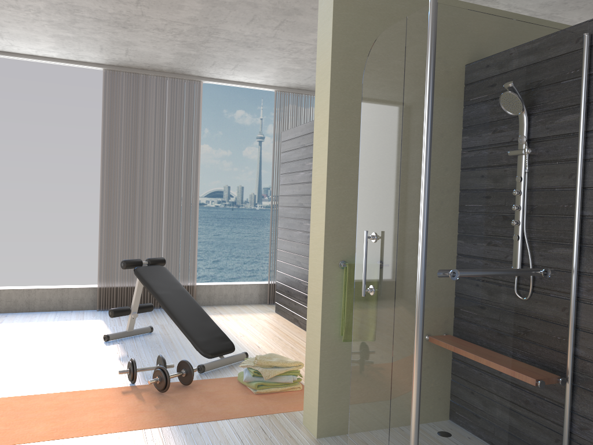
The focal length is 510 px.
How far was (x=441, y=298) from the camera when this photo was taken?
80.2 inches

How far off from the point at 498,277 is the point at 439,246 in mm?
331

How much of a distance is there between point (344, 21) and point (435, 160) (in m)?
1.17

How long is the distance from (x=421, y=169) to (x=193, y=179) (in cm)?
451

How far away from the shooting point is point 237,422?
298 cm

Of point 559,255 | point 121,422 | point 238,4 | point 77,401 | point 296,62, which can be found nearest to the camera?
point 559,255

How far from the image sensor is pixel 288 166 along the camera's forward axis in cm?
583

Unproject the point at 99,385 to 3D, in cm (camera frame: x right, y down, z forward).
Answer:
(-134, 111, 349)

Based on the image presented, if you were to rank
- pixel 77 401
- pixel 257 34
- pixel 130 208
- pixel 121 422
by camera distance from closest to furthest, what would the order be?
1. pixel 121 422
2. pixel 77 401
3. pixel 257 34
4. pixel 130 208

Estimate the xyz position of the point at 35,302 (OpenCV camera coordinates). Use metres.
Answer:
(-2.88, 0.88, 5.66)

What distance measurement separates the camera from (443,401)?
2.06 m

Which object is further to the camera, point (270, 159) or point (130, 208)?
point (270, 159)

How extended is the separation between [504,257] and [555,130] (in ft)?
1.98

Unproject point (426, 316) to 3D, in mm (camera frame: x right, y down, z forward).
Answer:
(510, 369, 2015)

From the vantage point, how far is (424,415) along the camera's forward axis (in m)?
2.03

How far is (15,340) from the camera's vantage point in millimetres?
4517

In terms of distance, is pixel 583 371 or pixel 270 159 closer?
pixel 583 371

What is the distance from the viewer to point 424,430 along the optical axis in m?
2.03

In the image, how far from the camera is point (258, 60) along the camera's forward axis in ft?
17.5

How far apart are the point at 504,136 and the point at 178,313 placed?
2952 millimetres

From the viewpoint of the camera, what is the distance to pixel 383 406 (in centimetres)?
223

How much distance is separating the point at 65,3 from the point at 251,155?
1266 inches

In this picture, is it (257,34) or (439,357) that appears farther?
(257,34)
